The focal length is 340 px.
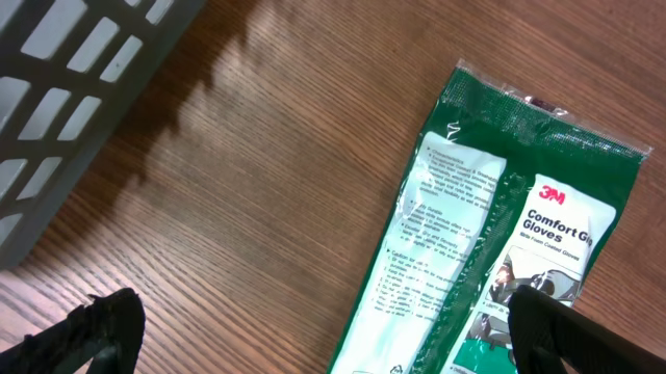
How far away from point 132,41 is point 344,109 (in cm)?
12.0

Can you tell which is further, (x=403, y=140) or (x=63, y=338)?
(x=403, y=140)

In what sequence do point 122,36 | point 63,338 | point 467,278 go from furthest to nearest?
point 467,278, point 122,36, point 63,338

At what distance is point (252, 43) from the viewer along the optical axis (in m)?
0.216

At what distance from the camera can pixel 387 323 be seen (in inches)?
8.29

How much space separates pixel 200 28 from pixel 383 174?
0.151 meters

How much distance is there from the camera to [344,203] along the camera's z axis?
0.725ft

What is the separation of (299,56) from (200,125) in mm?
78

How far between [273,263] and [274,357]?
0.065 metres

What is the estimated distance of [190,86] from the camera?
0.713 feet

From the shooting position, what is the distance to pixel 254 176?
0.220m

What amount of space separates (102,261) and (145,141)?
85 mm

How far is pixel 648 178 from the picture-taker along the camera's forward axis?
0.723 ft

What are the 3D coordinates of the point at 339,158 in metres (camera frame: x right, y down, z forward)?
(0.004, -0.019, 0.220)

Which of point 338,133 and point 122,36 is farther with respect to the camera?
point 338,133

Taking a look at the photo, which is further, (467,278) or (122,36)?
(467,278)

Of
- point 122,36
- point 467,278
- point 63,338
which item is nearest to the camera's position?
point 63,338

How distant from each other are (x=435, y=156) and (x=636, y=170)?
0.133 m

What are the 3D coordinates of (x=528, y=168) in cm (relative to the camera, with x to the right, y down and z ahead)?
(12.1, -1.2, 20.9)

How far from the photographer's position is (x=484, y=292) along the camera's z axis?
21.1 cm

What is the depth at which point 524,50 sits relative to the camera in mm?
216

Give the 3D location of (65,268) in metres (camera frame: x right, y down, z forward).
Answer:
(-0.180, 0.054, 0.224)

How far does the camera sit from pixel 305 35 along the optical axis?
0.707 ft
